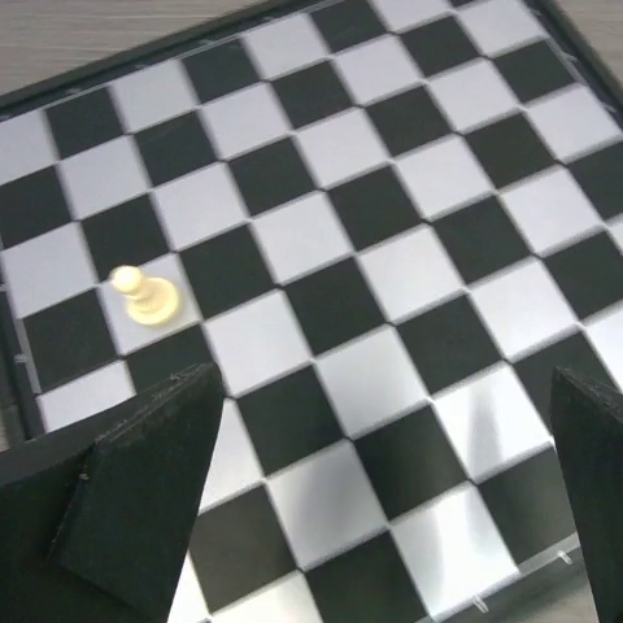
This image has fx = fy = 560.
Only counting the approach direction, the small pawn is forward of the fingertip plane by 2.8in.
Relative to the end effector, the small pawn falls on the left.
